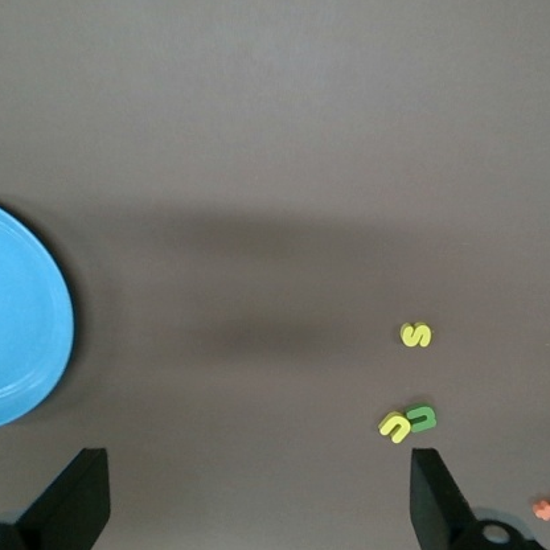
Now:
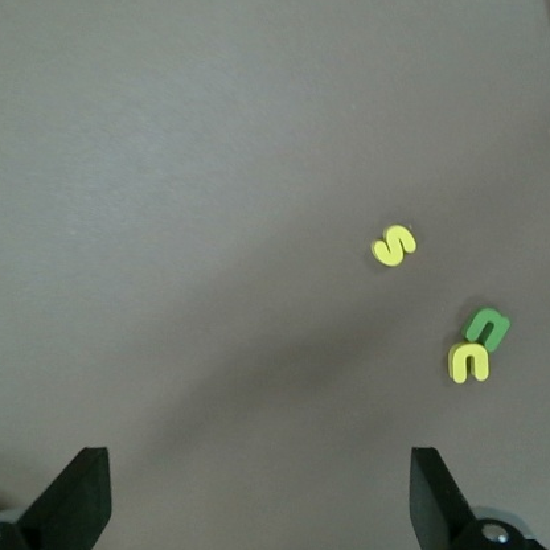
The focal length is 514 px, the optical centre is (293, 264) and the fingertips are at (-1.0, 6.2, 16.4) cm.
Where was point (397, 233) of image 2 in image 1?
[424, 330]
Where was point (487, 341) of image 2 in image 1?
[415, 424]
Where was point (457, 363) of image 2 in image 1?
[389, 422]
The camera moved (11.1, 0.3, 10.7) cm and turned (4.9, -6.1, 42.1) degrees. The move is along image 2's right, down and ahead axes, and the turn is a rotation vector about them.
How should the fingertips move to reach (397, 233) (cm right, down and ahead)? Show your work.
In image 1: (424, 330)
Lens distortion: small
Corrected for the turn = (424, 330) rotated by (-4.9, 6.1, -42.1) degrees = (507, 245)
Shift in x = 507 - 397 = 110 px
Pixels from centre = 507 - 293 = 214 px
Depth = (focal length * move right - pixels from centre * move ahead) / shift = (514 * 11.1 - 214 * 10.7) / 110 = (5705.4 - 2289.8) / 110 = 3415.6 / 110 = 31.1 cm
Right of the camera = (x - centre x) * depth / focal length = (397 - 293) * 31.1 / 514 = 6.3 cm
Down from the camera = (y - centre y) * depth / focal length = (233 - 264) * 31.1 / 514 = -1.9 cm
From the fingertips = (right, down, depth) - fingertips = (6.3, -1.9, 31.1) - (-1.0, 6.2, 16.4) = (7.3, -8.1, 14.7) cm
Would closing now pinch that exact spot? no
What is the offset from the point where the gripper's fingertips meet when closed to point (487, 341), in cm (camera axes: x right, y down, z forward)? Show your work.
In image 1: (415, 424)
Lens distortion: small
Corrected for the turn = (415, 424) rotated by (-4.9, 6.1, -42.1) degrees = (571, 325)
Shift in x = 571 - 487 = 84 px
Pixels from centre = 571 - 293 = 278 px
Depth = (focal length * move right - pixels from centre * move ahead) / shift = (514 * 11.1 - 278 * 10.7) / 84 = (5705.4 - 2974.6) / 84 = 2730.8 / 84 = 32.5 cm
Right of the camera = (x - centre x) * depth / focal length = (487 - 293) * 32.5 / 514 = 12.3 cm
Down from the camera = (y - centre y) * depth / focal length = (341 - 264) * 32.5 / 514 = 4.9 cm
From the fingertips = (right, down, depth) - fingertips = (12.3, 4.9, 32.5) - (-1.0, 6.2, 16.4) = (13.3, -1.3, 16.1) cm
Would closing now pinch that exact spot? no
